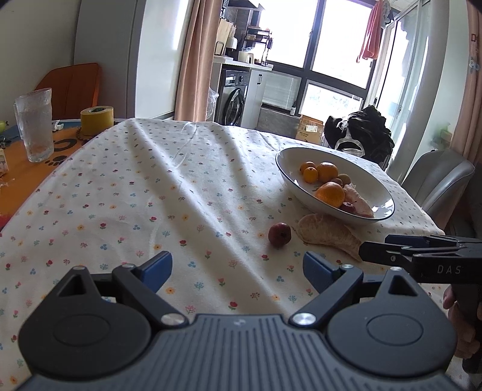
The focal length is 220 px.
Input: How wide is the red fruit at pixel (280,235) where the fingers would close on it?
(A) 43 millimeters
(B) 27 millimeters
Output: B
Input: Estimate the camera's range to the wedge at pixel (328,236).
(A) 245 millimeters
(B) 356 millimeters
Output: A
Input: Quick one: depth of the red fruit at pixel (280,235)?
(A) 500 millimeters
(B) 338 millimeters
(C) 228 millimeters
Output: C
